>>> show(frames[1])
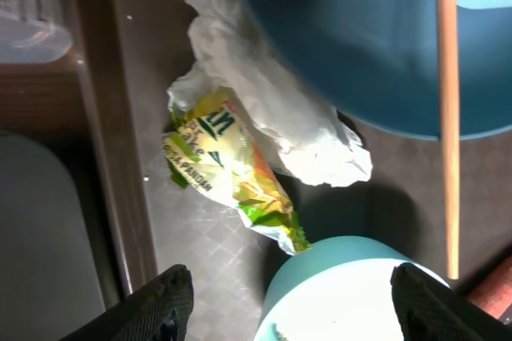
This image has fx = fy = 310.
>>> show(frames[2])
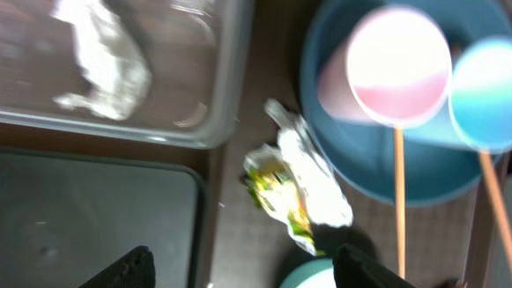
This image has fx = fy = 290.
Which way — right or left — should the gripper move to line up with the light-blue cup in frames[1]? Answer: right
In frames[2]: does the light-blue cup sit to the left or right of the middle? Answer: right
